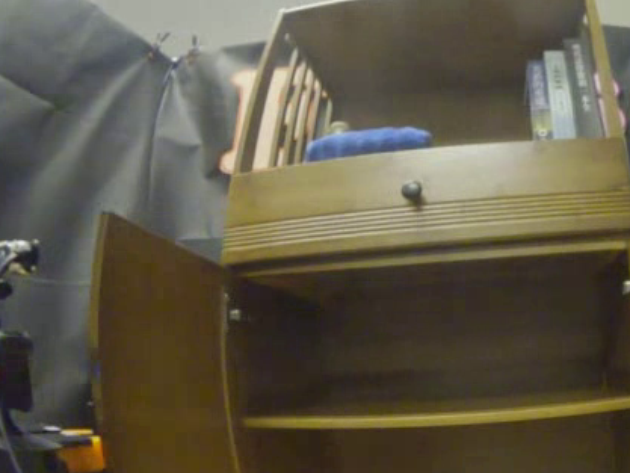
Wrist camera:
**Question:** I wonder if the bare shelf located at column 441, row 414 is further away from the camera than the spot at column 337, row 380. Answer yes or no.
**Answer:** no

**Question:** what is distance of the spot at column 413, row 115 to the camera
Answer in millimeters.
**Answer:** 1075

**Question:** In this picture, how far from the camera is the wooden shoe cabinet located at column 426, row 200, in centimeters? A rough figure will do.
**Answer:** 60

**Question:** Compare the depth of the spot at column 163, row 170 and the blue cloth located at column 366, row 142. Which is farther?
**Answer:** spot at column 163, row 170

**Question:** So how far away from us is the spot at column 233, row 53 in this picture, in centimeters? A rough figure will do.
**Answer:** 122

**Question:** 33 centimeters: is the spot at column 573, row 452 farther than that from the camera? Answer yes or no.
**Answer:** yes

